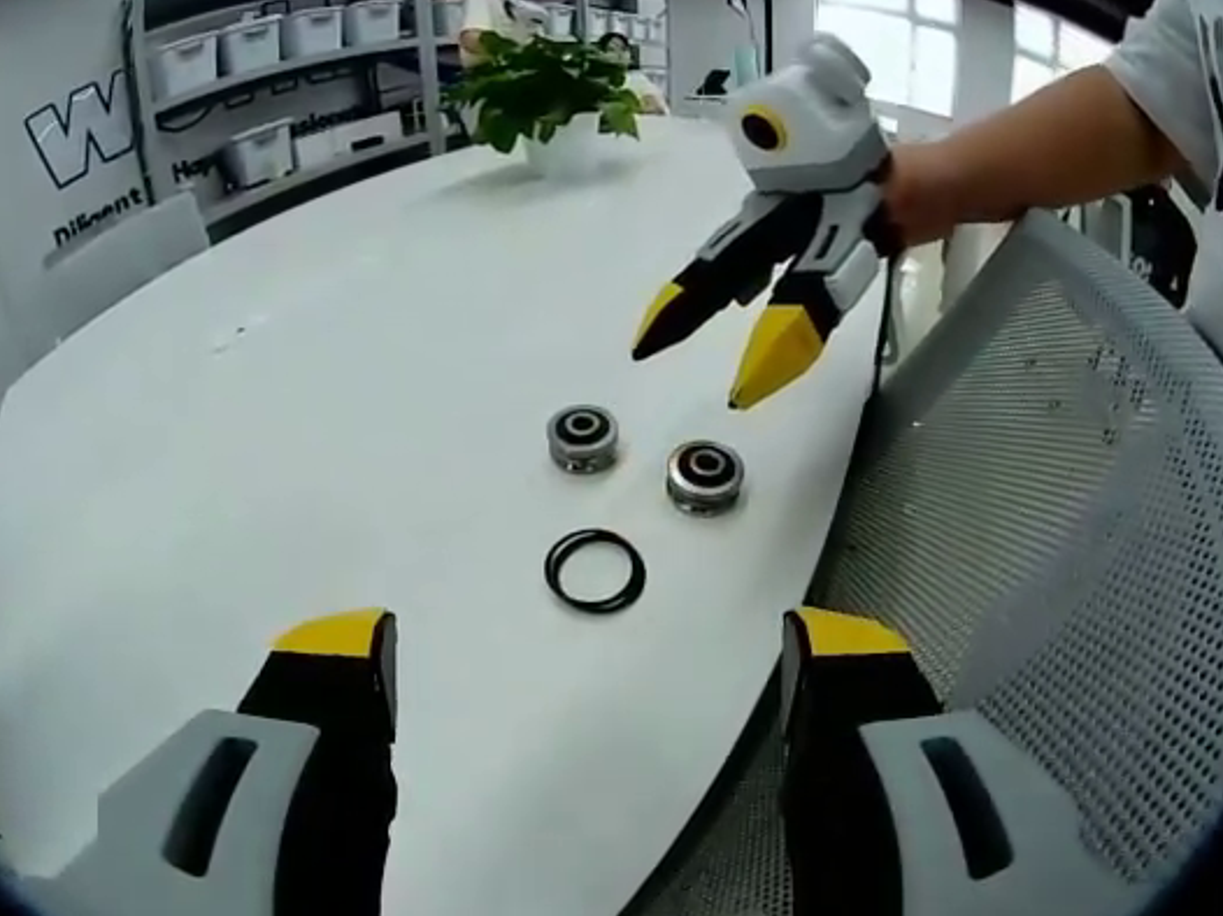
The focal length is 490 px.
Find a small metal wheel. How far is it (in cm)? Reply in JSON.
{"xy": [703, 470], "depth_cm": 25.6}
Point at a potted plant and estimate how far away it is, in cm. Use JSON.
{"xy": [549, 91], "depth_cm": 74.0}
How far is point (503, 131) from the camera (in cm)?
79.4
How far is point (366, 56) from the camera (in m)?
1.872
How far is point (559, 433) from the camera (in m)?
0.278
